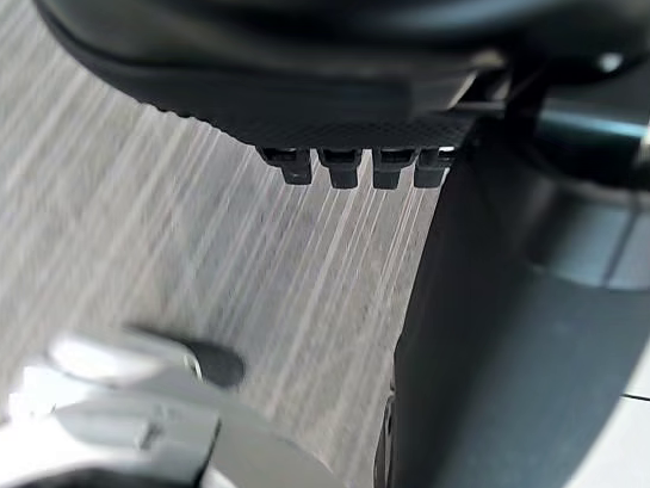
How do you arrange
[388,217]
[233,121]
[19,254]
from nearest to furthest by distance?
[233,121], [19,254], [388,217]

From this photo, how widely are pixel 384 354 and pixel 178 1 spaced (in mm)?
658

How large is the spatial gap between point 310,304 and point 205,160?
304 mm

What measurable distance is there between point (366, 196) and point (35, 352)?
0.562 metres

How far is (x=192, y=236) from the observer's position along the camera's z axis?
60.0cm

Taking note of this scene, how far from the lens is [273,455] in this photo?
0.086m

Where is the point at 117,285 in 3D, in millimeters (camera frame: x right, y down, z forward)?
(-306, 62, 561)

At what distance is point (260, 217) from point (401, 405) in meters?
0.583

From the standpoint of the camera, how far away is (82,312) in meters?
0.545

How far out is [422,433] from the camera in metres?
0.060

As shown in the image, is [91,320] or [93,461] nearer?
[93,461]

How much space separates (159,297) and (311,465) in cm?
54.2

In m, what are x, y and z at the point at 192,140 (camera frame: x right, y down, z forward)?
(-0.221, -0.175, 0.630)

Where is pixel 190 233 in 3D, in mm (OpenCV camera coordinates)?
(-215, -17, 600)

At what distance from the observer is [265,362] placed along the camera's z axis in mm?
592

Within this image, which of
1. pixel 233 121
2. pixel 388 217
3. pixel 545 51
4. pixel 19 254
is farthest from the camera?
pixel 388 217

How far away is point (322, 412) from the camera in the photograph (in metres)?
0.601

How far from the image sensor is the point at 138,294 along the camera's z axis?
1.857ft

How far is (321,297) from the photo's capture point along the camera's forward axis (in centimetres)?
63.3

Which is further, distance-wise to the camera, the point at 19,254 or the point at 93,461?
the point at 19,254

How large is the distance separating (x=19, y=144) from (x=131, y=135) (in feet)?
0.481

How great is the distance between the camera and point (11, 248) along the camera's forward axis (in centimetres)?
53.8

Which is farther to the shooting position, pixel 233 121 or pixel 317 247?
pixel 317 247
